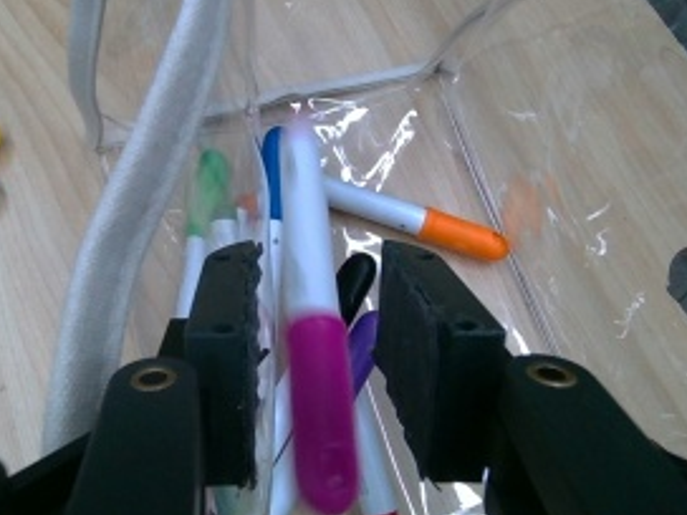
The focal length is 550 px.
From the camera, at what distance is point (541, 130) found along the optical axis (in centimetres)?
33.3

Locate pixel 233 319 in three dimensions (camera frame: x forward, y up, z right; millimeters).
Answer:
(77, -9, -16)

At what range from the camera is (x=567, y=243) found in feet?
1.03

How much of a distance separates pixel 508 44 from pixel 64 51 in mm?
261

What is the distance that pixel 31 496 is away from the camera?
57 mm

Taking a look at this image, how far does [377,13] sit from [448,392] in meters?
0.30

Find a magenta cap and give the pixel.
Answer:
[311, 362]

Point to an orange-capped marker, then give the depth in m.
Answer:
(425, 223), 0.281 m

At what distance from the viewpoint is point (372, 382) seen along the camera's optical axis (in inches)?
10.45

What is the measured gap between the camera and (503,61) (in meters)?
0.34

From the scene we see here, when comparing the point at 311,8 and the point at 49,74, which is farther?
the point at 311,8

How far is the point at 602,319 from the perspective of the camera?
12.03 inches

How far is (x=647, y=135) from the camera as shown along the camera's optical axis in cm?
35.0

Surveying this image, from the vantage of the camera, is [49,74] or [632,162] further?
[632,162]

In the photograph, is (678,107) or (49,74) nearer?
(49,74)

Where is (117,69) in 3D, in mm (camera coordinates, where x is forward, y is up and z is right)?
(284, 103, -123)

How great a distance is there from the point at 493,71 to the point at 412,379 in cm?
29.3

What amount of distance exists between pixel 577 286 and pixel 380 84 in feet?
0.50

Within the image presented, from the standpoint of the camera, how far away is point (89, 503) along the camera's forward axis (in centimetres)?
4.8
